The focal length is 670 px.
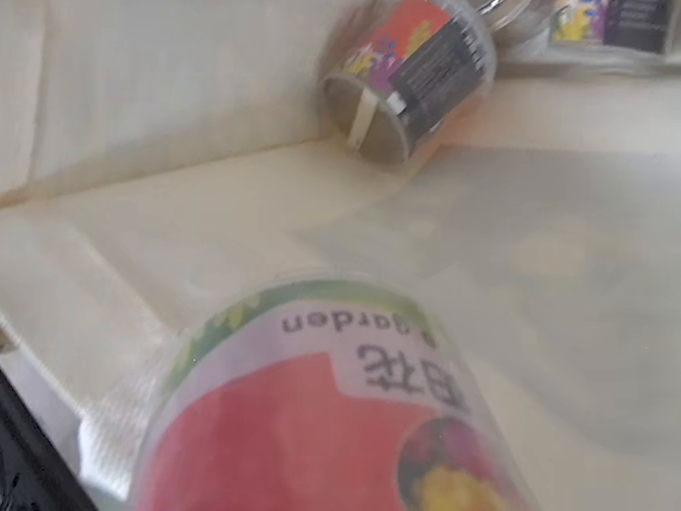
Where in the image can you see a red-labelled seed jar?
(315, 486)

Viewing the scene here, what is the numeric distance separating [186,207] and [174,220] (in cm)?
1.0

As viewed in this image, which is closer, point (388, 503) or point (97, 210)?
point (388, 503)

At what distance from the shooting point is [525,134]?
0.333m

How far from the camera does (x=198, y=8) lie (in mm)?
268

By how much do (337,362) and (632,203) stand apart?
230mm

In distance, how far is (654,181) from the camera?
0.283 meters

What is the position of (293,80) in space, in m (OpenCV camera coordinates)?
(-0.021, -0.077, 0.309)

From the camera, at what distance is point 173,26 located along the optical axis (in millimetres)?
261

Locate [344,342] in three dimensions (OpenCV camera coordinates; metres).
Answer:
(0.001, 0.011, 0.093)

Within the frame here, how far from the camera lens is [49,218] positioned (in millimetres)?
225

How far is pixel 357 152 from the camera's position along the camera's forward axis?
331 mm

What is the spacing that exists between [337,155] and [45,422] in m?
0.375

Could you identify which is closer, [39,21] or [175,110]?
[39,21]

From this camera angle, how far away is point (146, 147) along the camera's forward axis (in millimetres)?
260

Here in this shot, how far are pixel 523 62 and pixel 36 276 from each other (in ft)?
0.812

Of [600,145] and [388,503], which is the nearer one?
[388,503]

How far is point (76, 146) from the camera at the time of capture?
0.237 metres
